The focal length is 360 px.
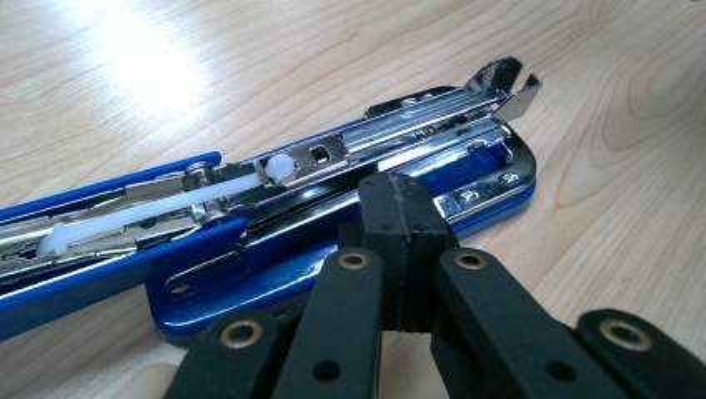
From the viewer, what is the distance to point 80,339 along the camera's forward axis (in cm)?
9.8

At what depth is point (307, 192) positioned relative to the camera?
0.322ft

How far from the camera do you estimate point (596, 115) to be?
0.549 ft

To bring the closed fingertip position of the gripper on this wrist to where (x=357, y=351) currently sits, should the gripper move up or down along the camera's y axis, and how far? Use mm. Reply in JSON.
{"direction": "down", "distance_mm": 18}

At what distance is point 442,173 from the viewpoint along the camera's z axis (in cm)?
11.6

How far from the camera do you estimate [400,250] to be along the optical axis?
0.231 ft

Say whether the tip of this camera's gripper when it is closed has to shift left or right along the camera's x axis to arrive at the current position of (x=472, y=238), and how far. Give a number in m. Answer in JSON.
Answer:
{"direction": "right", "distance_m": 0.031}

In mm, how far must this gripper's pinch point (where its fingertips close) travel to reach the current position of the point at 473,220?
30

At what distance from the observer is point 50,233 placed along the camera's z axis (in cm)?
8.1

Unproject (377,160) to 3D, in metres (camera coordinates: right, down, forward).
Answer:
(0.007, -0.012, 0.107)

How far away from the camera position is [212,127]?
0.146 m

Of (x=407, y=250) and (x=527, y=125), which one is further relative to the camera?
(x=527, y=125)

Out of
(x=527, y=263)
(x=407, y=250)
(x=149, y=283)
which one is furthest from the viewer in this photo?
(x=527, y=263)

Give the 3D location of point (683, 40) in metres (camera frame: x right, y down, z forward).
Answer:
(0.191, -0.092, 0.208)

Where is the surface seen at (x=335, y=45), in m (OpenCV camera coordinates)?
(-0.009, -0.079, 0.184)

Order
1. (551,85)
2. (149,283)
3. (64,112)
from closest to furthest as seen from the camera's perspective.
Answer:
(149,283) → (64,112) → (551,85)

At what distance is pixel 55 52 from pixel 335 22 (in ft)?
0.440

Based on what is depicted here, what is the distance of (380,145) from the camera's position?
4.32 inches

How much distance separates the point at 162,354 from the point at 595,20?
0.906 feet

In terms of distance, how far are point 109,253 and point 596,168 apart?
17.1 cm

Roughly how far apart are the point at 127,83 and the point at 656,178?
0.227 meters

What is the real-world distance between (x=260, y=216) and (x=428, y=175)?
53mm

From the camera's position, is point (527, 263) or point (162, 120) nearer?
point (527, 263)

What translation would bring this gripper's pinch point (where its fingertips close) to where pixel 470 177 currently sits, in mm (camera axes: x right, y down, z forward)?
(29, -10, 9)

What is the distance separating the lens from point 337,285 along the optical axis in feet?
0.198

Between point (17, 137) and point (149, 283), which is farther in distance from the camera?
point (17, 137)
